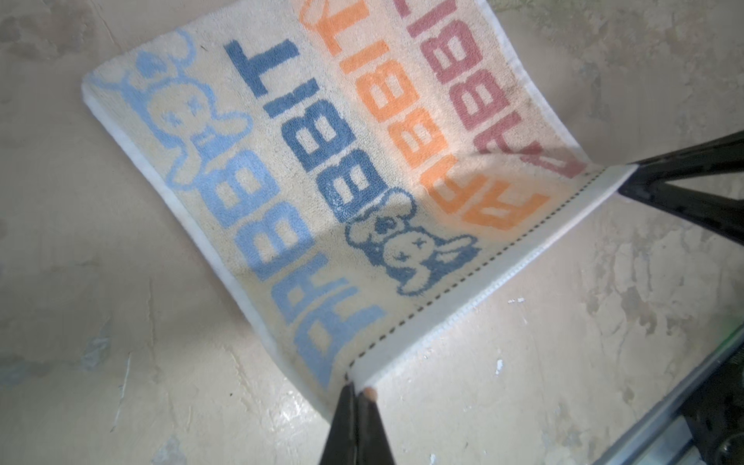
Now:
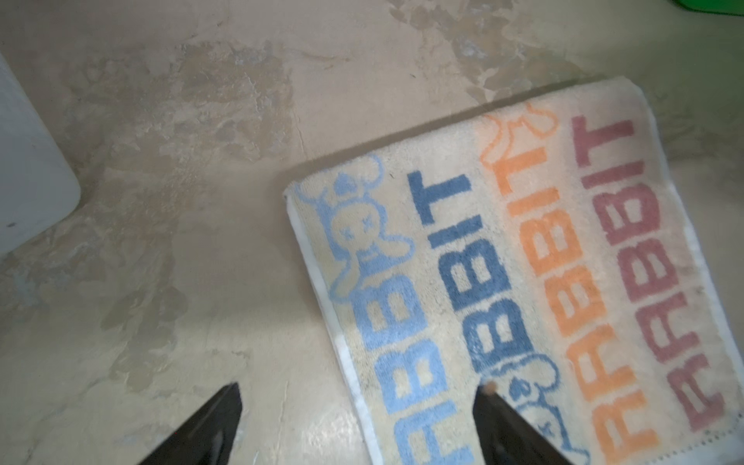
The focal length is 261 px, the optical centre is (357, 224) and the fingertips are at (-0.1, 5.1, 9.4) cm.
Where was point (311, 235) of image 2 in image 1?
[124, 123]
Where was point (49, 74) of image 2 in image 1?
out of view
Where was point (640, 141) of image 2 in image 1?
out of view
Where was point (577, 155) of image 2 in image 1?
[396, 5]
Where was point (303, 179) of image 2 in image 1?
[98, 65]
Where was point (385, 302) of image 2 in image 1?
[234, 180]
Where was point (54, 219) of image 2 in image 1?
out of view
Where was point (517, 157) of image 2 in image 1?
[339, 14]
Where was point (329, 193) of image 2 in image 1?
[133, 75]
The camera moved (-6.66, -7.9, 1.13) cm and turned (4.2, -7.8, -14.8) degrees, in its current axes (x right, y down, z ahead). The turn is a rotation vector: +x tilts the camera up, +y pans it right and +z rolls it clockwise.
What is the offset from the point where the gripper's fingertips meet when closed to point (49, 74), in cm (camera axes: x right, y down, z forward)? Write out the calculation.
Same point in image 1: out of view, so can't triangulate
Depth by eye ≈ 16.7 cm
Right of the camera ≈ -19.8 cm
Down from the camera ≈ -9.1 cm
From the fingertips = (right, down, depth) - fingertips = (-19.8, -9.1, 16.7) - (-0.1, 5.1, 9.4) = (-19.7, -14.2, 7.3) cm
Is that point where the fingertips would close? no
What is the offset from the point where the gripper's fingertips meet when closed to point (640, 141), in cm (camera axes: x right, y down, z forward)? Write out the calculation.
Same point in image 1: out of view, so can't triangulate
Depth by eye ≈ 19.1 cm
Right of the camera ≈ 20.9 cm
Down from the camera ≈ -5.7 cm
From the fingertips = (right, down, depth) - fingertips = (20.9, -5.7, 19.1) - (-0.1, 5.1, 9.4) = (21.0, -10.8, 9.7) cm
Is that point where the fingertips would close? no
